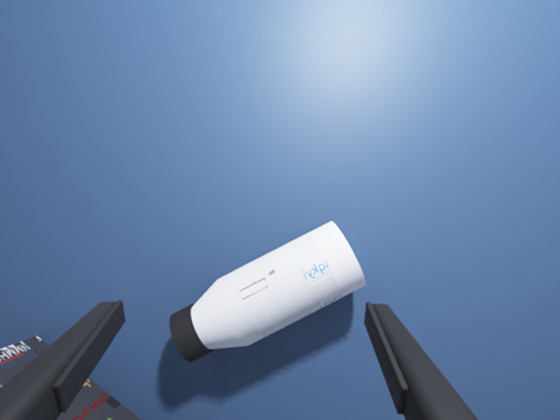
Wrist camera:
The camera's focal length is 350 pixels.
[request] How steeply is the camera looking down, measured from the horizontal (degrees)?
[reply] 85
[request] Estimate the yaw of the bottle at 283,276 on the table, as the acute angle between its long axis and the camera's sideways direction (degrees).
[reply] 27
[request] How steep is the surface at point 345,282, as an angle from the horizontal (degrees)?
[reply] 35
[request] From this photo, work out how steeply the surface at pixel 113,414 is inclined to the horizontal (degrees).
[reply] 90
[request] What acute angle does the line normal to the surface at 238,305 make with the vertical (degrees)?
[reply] 10
